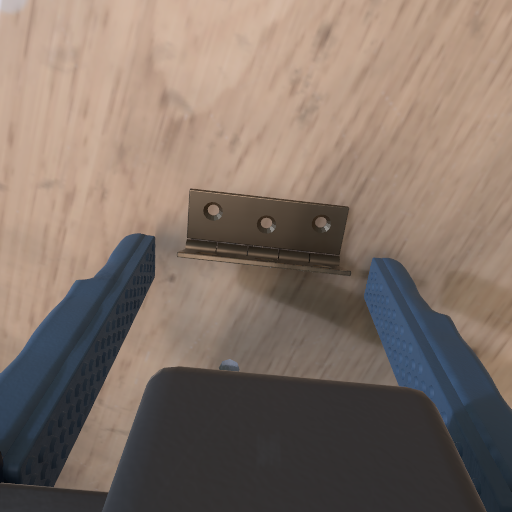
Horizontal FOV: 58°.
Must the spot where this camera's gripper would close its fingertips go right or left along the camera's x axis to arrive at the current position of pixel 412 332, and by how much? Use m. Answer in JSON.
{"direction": "right", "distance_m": 0.039}

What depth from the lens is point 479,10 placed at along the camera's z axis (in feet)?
0.511

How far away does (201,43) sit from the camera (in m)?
0.162

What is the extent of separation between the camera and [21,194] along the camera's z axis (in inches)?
7.30

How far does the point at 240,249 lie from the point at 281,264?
0.027 meters

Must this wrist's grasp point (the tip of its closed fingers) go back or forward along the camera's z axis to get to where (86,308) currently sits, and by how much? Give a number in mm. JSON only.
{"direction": "back", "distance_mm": 54}

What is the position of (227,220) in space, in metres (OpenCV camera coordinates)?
(-0.012, -0.014, 0.186)

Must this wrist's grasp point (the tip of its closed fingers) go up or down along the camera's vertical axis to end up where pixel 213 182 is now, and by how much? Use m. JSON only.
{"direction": "up", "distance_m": 0.033}

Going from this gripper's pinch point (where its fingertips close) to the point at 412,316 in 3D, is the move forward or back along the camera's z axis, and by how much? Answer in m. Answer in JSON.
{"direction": "back", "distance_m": 0.039}

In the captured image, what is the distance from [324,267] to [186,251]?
5.2cm

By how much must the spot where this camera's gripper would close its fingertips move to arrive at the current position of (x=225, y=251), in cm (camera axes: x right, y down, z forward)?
(-1.5, -0.6, 1.9)

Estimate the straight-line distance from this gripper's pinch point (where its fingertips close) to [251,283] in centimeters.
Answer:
3.3

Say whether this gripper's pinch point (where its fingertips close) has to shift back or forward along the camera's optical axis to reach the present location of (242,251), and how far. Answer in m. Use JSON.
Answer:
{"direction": "forward", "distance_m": 0.019}

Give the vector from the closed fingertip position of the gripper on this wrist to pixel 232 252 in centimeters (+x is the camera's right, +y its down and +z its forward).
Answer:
(-1.2, -0.5, 1.9)

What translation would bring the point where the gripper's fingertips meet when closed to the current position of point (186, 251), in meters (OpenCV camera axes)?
(-0.028, -0.006, 0.004)

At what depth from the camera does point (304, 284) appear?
7.88 inches

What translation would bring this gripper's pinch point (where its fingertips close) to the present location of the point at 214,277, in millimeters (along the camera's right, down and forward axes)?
(-20, 5, 31)

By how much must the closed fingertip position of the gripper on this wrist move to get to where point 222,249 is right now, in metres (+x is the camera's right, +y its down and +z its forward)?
(-0.016, -0.007, 0.019)

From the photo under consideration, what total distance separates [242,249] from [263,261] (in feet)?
0.075

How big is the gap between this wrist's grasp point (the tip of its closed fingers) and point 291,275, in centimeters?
3.3
